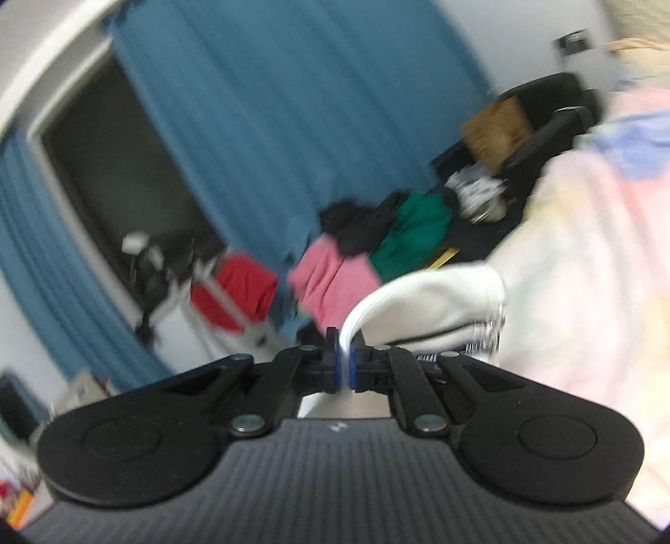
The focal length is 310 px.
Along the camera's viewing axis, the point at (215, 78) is 1.108 m out.
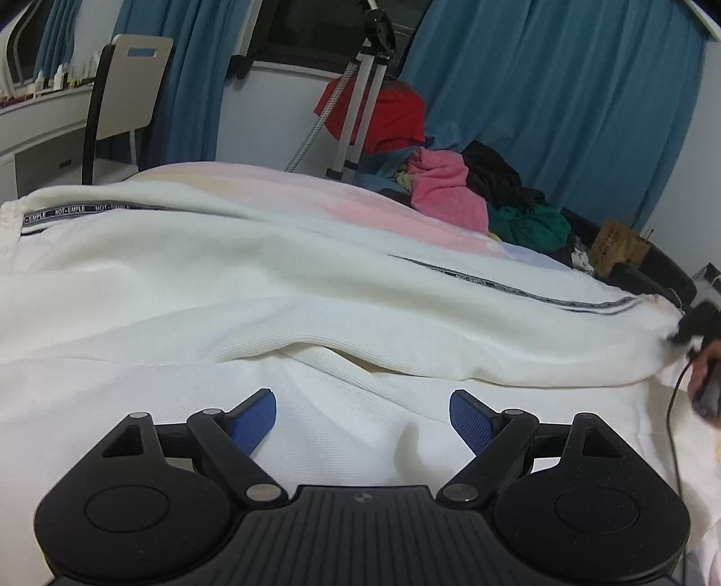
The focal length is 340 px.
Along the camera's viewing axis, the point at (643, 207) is 1.340 m out.
